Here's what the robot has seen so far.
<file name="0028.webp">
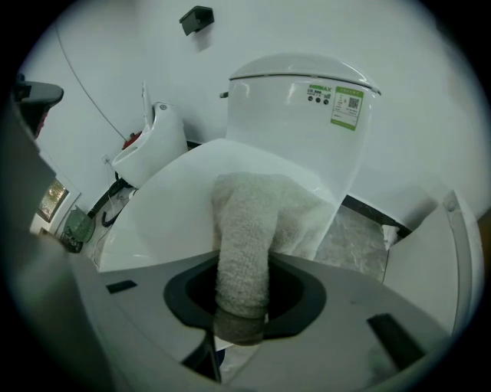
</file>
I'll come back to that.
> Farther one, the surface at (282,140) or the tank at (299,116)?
the surface at (282,140)
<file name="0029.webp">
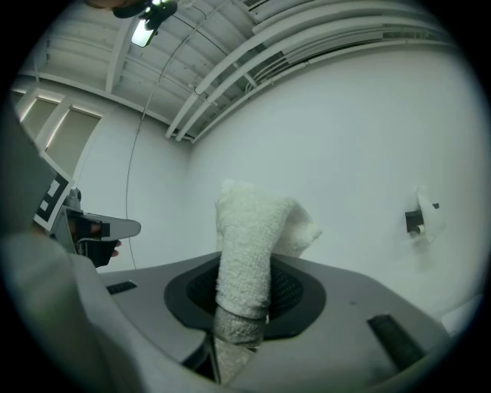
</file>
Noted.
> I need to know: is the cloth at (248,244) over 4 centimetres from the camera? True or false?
true
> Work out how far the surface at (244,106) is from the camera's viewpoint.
127.2 centimetres
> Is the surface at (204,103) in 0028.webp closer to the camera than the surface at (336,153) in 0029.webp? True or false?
false
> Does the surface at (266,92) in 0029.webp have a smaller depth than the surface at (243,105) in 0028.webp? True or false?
false
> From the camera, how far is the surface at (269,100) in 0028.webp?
22.9 centimetres
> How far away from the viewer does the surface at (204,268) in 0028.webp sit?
6.5 centimetres
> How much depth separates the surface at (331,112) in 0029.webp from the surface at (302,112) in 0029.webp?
14.7 centimetres
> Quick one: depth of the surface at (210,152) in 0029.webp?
149.1 centimetres
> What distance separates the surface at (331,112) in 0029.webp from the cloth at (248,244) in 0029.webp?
101.7 centimetres
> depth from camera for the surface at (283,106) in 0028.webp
21.6 centimetres
